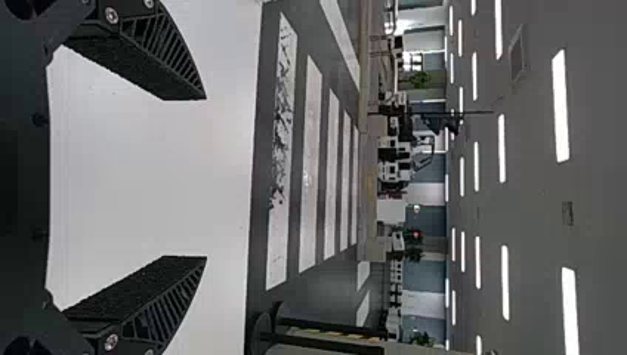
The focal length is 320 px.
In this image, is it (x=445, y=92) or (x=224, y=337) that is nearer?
(x=224, y=337)

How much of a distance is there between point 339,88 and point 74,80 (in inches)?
185.03

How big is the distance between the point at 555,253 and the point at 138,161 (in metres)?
4.566

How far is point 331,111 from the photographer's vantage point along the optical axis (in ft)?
14.258

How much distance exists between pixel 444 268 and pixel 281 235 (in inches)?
508.40

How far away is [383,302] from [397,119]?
24.066ft

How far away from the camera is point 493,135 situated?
21.459ft

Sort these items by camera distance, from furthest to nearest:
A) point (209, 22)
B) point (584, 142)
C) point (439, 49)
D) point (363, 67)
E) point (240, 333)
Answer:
point (439, 49), point (363, 67), point (584, 142), point (240, 333), point (209, 22)

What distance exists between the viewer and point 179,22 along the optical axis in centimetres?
43.8

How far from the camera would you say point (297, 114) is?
3064 mm

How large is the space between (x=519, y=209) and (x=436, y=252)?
9685 millimetres

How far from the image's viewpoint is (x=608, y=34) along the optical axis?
109.40 inches

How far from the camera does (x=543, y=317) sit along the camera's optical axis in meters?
4.045

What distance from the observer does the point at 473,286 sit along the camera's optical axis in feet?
27.134

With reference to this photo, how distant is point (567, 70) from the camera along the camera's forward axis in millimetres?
3486

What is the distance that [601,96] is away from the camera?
2860 millimetres

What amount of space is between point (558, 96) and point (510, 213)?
2.379 metres

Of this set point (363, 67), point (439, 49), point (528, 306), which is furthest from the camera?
point (439, 49)

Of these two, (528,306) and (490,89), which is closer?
(528,306)

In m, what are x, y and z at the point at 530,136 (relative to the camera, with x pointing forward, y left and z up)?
(4.552, -3.021, 0.562)

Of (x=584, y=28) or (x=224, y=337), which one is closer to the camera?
(x=224, y=337)

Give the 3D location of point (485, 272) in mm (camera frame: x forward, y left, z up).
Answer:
(7060, -3697, -2143)

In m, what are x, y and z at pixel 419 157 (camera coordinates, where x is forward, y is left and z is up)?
(14.241, -4.462, 0.825)
